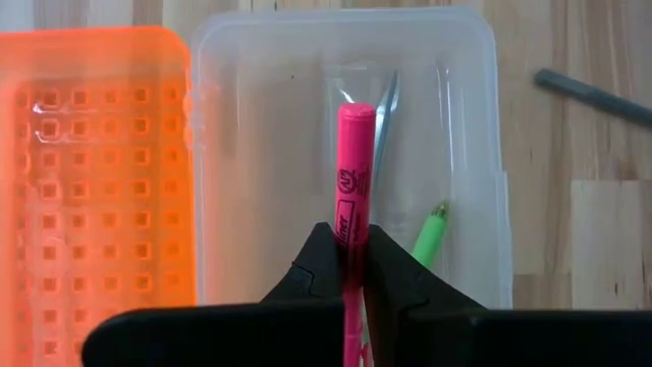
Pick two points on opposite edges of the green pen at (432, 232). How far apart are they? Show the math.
Real size ≈ 1.2 cm
Endpoints: (420, 228), (443, 237)
Apparent size = sqrt((443 - 420)^2 + (237 - 228)^2) = 25 px
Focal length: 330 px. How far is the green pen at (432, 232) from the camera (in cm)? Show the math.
Distance from the camera = focal length * real size / apparent size = 330 * 1.2 / 25 = 15.8 cm
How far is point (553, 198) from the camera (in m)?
0.172
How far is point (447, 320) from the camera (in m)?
0.048
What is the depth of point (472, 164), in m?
0.174
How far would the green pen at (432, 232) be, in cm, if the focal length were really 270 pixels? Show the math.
Distance from the camera = focal length * real size / apparent size = 270 * 1.2 / 25 = 13.0 cm
